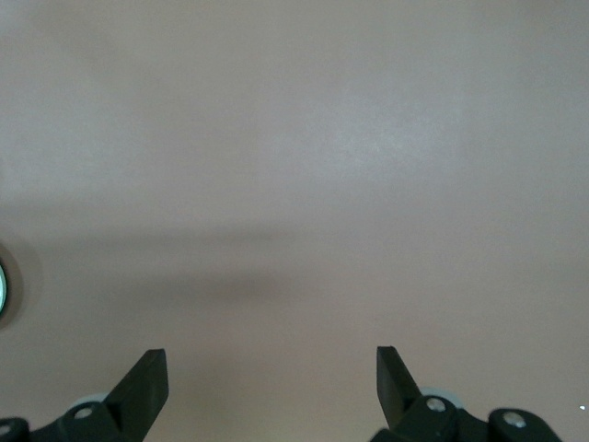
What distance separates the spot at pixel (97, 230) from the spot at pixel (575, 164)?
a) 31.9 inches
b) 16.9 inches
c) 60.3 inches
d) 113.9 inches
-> a)
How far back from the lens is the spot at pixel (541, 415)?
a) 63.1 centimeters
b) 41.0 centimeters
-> a)
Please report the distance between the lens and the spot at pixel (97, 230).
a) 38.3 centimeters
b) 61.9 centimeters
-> b)
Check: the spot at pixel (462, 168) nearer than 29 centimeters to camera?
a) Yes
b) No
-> b)
